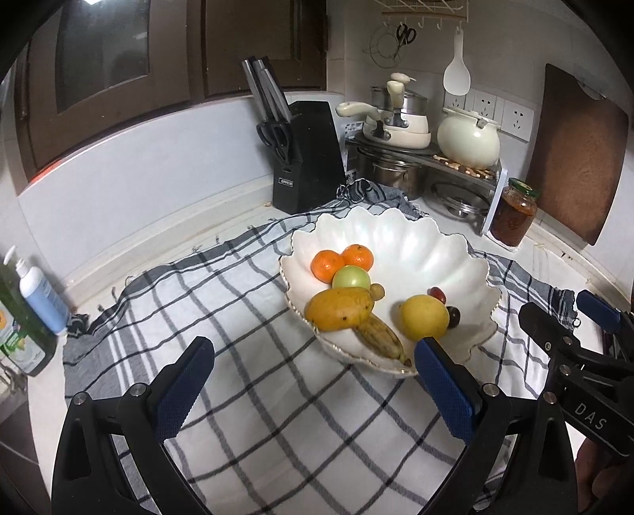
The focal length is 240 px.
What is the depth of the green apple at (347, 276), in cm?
29.2
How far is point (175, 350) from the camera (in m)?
0.27
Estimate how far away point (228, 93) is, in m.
0.40
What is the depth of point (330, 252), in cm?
33.1
